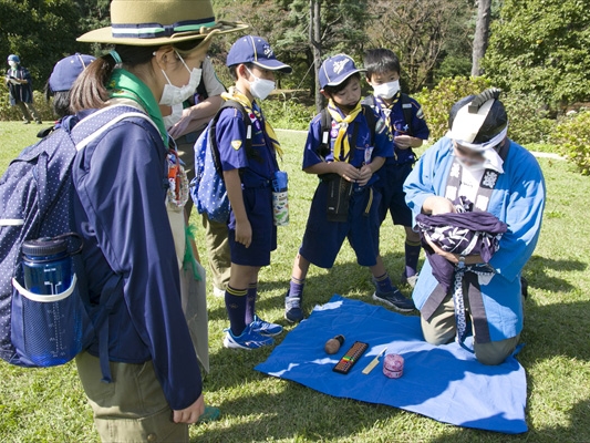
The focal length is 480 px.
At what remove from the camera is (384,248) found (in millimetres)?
5463

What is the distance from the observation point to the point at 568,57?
17.6 m

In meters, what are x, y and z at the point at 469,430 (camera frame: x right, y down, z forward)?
(1.01, 1.20, 2.75)

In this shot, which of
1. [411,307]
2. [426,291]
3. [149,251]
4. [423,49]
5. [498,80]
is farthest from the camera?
[423,49]

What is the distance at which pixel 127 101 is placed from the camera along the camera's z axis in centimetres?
148

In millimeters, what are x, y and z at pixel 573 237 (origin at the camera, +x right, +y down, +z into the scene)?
(3372, 194, 5724)

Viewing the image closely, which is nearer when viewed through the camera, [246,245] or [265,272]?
[246,245]

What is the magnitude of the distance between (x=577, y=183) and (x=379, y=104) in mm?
5865

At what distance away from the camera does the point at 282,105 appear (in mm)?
19066

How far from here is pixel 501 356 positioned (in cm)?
325

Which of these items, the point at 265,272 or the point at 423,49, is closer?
the point at 265,272

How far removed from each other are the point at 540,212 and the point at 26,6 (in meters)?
28.9

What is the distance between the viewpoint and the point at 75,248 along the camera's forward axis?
55.2 inches

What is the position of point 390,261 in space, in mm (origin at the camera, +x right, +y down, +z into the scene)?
(1023, 434, 5135)

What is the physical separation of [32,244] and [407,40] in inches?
1107

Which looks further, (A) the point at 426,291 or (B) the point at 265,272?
(B) the point at 265,272

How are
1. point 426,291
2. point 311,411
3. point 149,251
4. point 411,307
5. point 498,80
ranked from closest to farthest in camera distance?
1. point 149,251
2. point 311,411
3. point 426,291
4. point 411,307
5. point 498,80

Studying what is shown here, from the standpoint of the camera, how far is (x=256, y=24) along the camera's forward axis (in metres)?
24.6

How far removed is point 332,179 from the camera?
3.78m

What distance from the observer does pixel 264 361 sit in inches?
134

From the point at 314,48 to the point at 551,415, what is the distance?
21.7m

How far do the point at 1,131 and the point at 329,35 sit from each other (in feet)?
53.7

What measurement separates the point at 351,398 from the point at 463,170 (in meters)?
1.64
